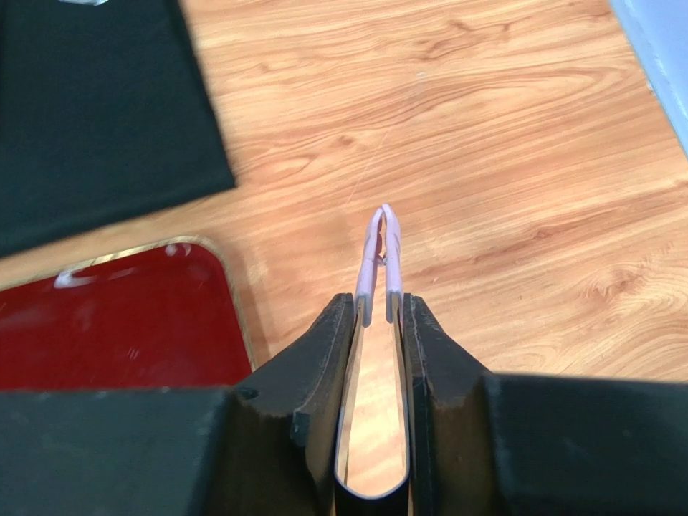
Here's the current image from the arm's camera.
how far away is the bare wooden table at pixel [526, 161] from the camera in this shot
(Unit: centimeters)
34.6 cm
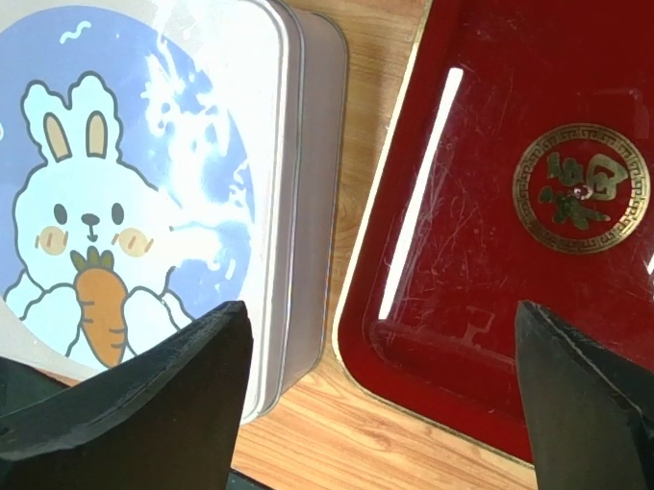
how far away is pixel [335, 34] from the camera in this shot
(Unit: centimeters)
27.7 cm
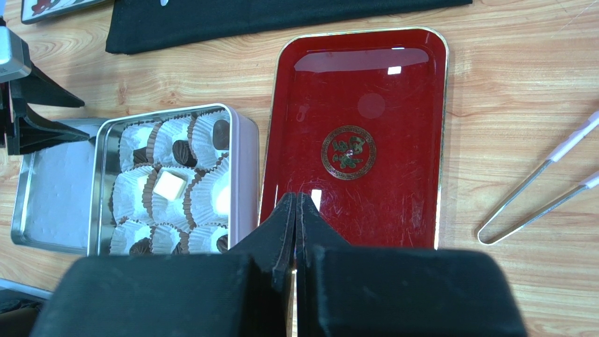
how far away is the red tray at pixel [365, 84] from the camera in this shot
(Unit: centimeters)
30.7 cm
